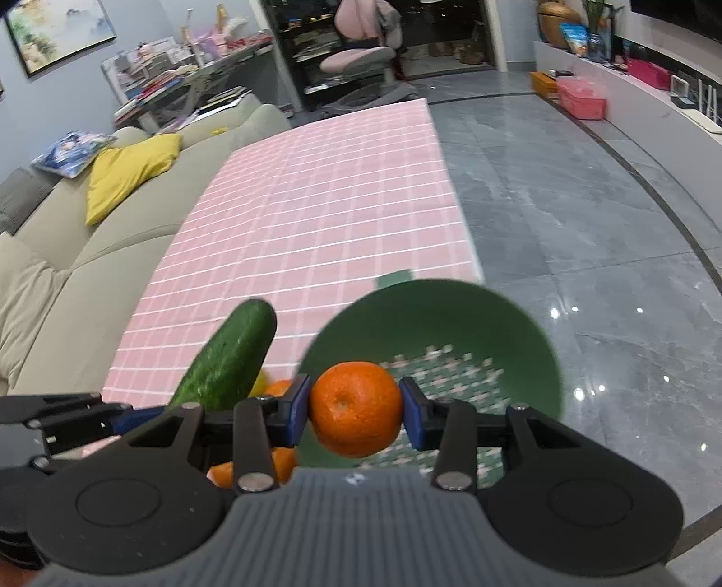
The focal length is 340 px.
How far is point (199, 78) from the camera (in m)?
1.398
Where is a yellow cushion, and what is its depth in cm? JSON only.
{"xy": [131, 174], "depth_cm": 104.7}
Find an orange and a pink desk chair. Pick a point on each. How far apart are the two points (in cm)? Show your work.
Orange: pixel (356, 408), depth ≈ 11.1 cm
Pink desk chair: pixel (361, 54), depth ≈ 162.4 cm
Offset in the image plane ≈ 153.3 cm
Depth offset = 162.4 − 11.1 = 151.3 cm
Straight-line distance = √(offset in the image plane² + depth offset²) = √(153.3² + 151.3²) = 215.4 cm
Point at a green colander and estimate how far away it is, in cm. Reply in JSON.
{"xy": [451, 316], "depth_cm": 29.0}
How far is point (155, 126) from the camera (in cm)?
150.0
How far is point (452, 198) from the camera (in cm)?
47.4
